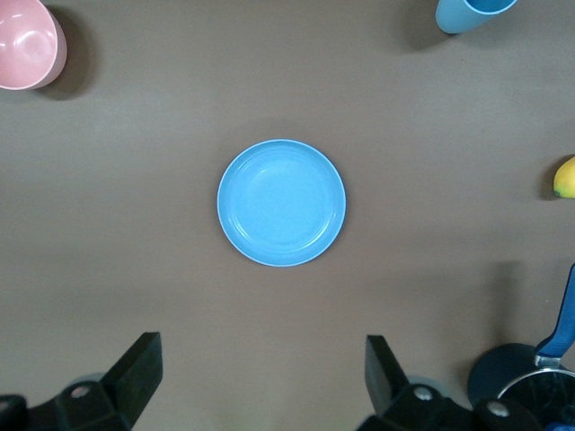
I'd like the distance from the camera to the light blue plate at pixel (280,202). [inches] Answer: 21.9
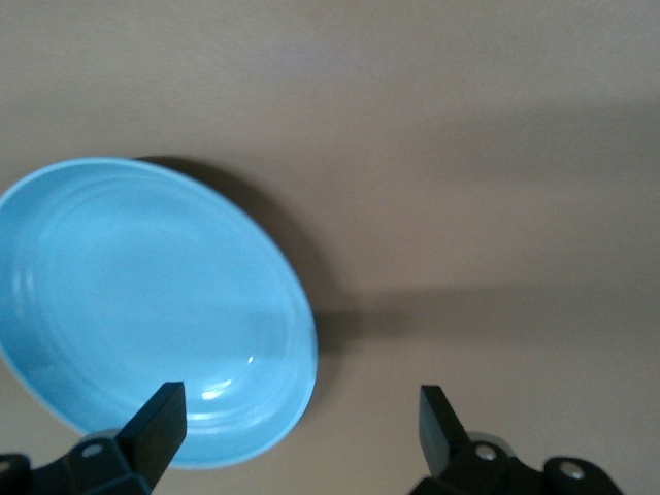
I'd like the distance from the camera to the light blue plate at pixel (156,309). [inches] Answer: 9.3
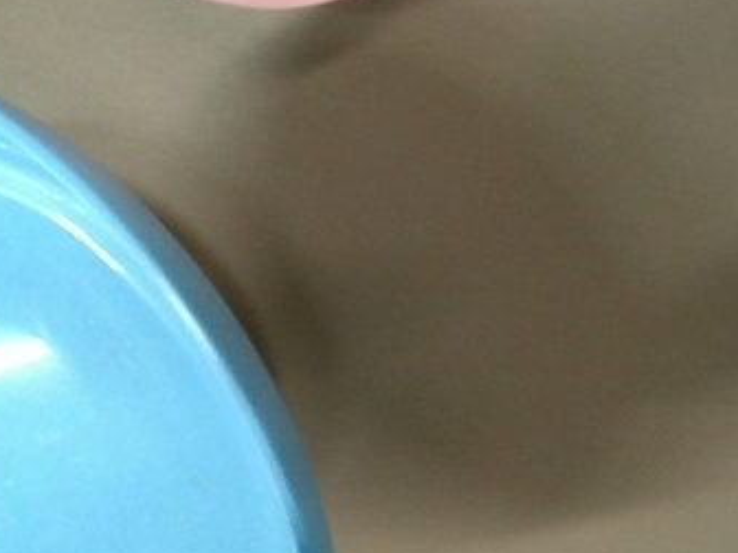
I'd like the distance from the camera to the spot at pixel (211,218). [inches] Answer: 13.0
